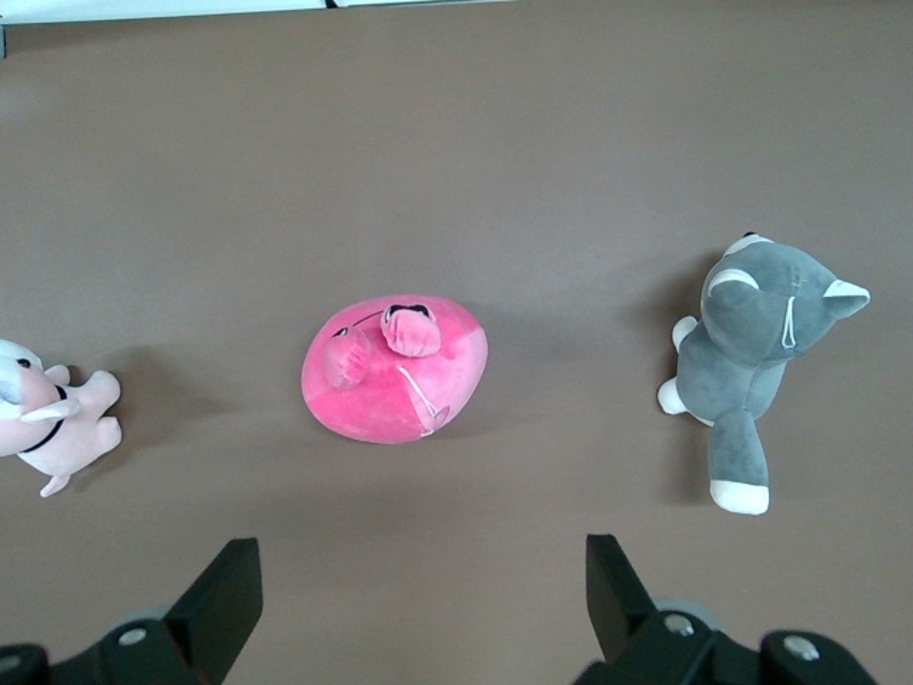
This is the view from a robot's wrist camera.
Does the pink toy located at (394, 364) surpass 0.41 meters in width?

No.

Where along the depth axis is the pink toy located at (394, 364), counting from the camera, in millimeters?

The pink toy located at (394, 364) sits about 489 millimeters away.

